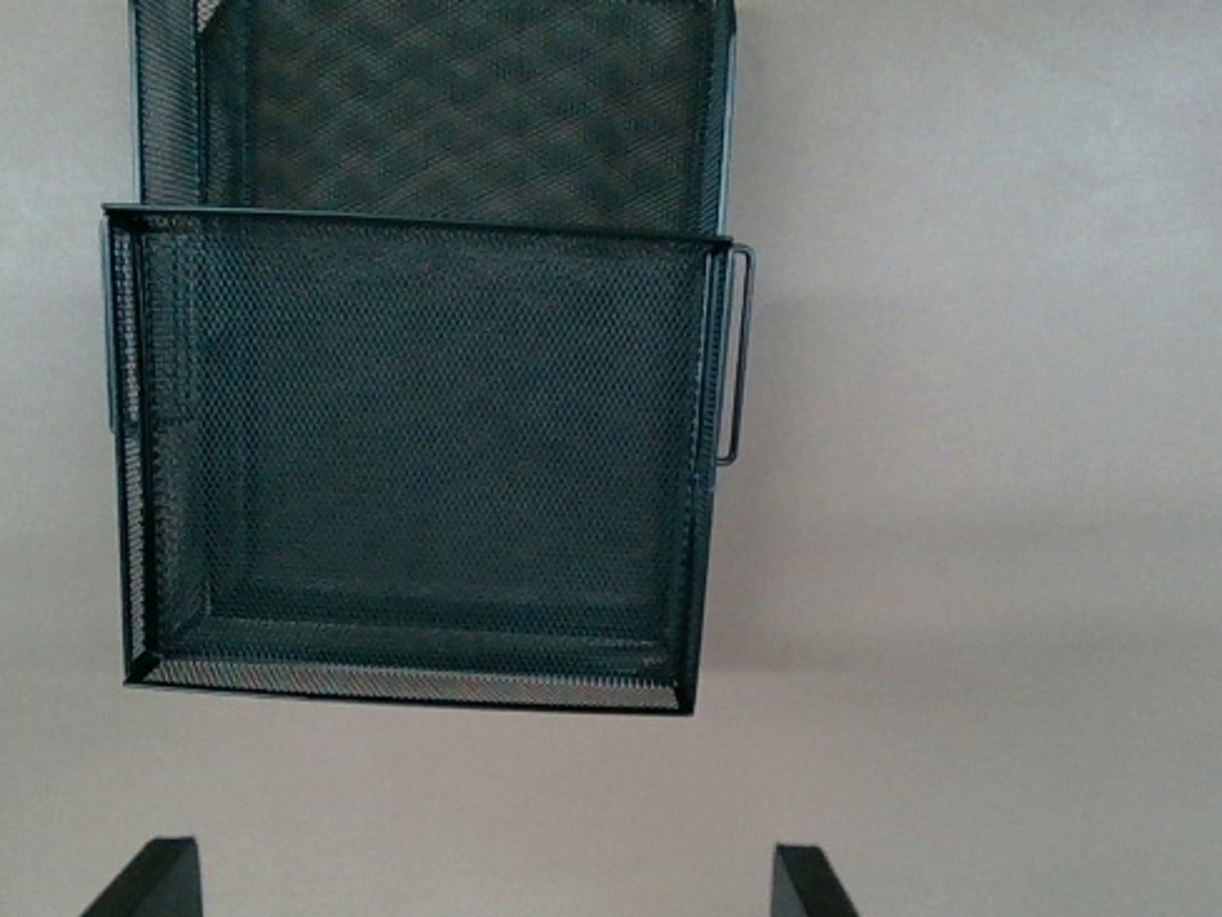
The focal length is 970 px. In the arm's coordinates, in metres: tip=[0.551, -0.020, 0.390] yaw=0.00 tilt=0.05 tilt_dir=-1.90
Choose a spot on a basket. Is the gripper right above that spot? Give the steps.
Basket: at (311, 487)
Going straight down, the gripper lands at: (545, 510)
Gap right in the picture ≈ -0.127 m
Gap up in the picture ≈ 0.015 m
Picture right, in the arm's axes = (cos(yaw), sin(yaw)) = (cos(0.00), sin(0.00)) = (1.000, 0.000)
Picture up, in the arm's axes = (-sin(yaw), cos(yaw)) = (0.000, 1.000)
Move = gap right × picture right + gap up × picture up = -0.127 × (1.000, 0.000) + 0.015 × (0.000, 1.000) = (-0.127, 0.015) m
New position = tip + move = (0.551, -0.020) + (-0.127, 0.015) = (0.424, -0.005) m
Distance to move = √((-0.127)² + 0.015²) = 0.128 m
Lined up (within 0.02 m)? 0.128 ≥ 0.02, so no
